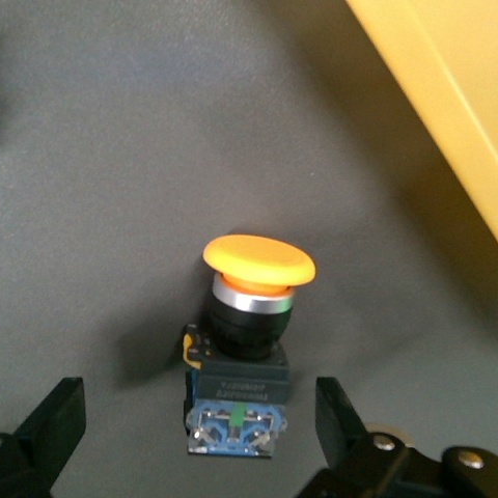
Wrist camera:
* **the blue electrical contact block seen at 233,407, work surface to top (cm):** 3
